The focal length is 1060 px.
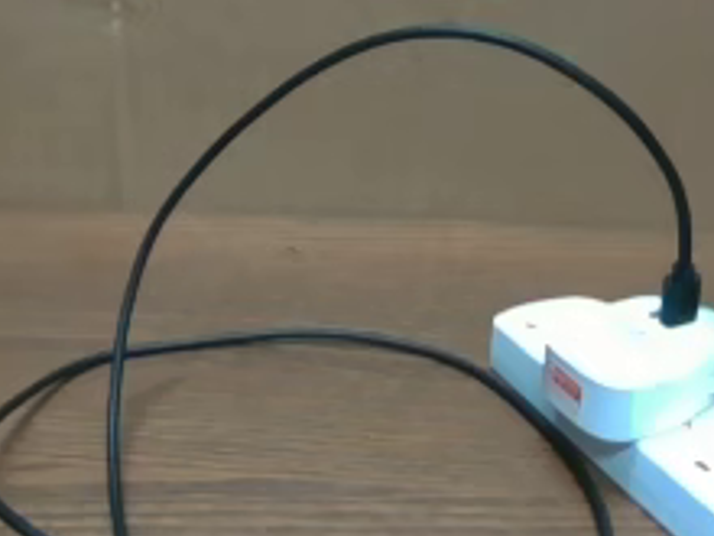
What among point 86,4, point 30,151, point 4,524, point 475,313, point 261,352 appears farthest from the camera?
point 30,151

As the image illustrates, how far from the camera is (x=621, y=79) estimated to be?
1.968ft

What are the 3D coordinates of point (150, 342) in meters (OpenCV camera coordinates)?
(-0.100, 0.036, 0.504)

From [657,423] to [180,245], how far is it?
29.9 centimetres

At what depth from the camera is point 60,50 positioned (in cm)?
60.7

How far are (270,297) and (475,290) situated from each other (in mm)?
106

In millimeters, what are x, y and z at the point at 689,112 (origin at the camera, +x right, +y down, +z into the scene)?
(184, -87, 606)

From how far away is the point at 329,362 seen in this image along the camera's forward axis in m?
0.490

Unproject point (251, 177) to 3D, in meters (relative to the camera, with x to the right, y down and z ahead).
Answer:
(-0.065, -0.055, 0.636)

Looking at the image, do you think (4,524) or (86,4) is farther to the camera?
(86,4)

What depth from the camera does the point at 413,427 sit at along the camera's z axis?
44.7 centimetres

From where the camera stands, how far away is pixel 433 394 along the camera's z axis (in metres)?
0.470

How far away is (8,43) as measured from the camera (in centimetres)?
60.6

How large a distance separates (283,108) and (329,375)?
19.9 cm

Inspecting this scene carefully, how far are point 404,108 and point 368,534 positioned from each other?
0.296 metres

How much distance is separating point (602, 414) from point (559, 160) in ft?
0.838

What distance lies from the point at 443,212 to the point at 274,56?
0.450 ft

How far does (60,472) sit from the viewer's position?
41.0cm

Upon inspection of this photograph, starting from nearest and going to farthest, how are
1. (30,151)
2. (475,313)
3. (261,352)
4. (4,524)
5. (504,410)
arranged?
(4,524) → (504,410) → (261,352) → (475,313) → (30,151)

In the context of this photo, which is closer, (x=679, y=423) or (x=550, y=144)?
(x=679, y=423)

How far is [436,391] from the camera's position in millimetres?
473

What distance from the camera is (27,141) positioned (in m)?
0.632

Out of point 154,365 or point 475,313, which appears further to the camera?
point 475,313
